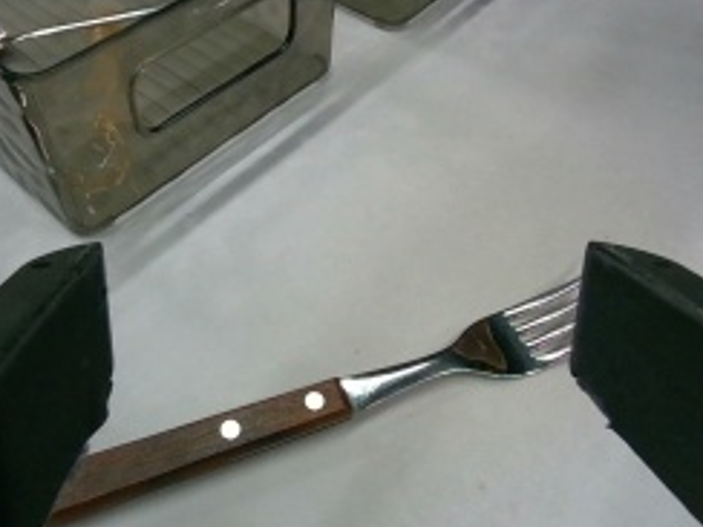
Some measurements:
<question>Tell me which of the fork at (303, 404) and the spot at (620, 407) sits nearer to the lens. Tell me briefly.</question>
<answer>The spot at (620, 407).</answer>
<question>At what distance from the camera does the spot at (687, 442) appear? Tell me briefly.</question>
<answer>It's roughly 8.1cm from the lens.</answer>
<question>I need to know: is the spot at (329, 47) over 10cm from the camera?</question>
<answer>Yes</answer>
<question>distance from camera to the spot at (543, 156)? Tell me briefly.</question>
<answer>I'd say 28.0cm.</answer>
